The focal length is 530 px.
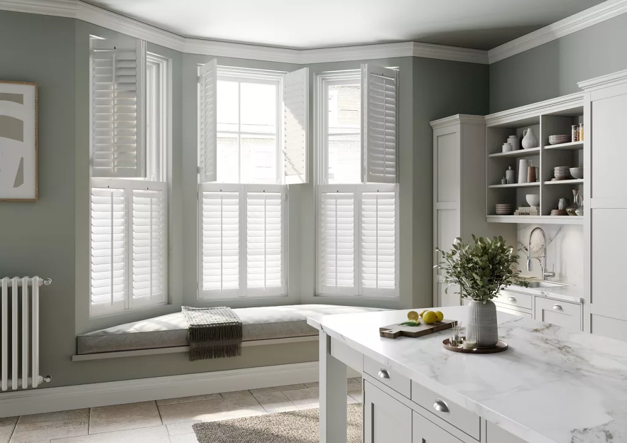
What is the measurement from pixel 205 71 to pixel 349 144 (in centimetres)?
142

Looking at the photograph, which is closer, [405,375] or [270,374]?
[405,375]

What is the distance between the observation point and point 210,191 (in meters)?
4.58

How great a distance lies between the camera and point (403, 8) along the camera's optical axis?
3.86m

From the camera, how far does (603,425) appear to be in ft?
4.27

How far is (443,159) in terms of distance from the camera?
4.59 meters

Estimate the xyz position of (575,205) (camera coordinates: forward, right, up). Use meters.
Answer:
(3.69, 1.83, 0.11)

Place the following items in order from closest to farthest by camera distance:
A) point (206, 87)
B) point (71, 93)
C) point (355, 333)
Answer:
1. point (355, 333)
2. point (71, 93)
3. point (206, 87)

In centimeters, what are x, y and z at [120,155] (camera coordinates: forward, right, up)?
(388, -141, 48)

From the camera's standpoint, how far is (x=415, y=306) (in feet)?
15.4

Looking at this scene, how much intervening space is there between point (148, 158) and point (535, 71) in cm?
328

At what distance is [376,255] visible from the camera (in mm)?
4727

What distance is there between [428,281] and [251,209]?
1703mm

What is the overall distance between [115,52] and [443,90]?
2791 mm

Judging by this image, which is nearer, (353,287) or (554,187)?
(554,187)

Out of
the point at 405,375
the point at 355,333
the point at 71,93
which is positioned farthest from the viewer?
the point at 71,93

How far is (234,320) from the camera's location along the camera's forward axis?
4059 millimetres

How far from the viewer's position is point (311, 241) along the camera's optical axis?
481cm

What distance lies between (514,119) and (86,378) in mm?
3739

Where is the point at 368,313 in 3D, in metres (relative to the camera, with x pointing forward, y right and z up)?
(2.79, 0.29, -0.49)

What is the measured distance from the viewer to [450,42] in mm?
4621

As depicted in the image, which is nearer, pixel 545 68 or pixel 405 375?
pixel 405 375

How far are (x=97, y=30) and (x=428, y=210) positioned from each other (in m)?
3.06
